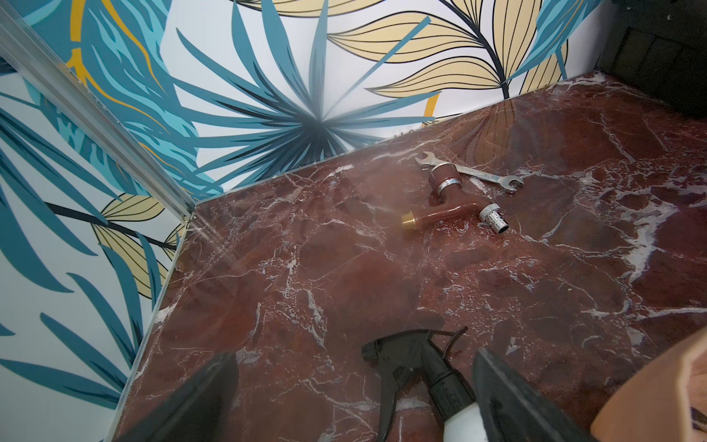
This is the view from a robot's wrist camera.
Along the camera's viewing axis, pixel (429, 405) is 0.206 m out.
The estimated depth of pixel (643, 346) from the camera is 0.196 m.
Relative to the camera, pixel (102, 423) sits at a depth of 0.300 m.
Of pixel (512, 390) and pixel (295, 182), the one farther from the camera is pixel (295, 182).
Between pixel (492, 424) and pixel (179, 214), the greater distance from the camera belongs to pixel (179, 214).
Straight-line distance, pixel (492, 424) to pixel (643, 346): 0.217 m.
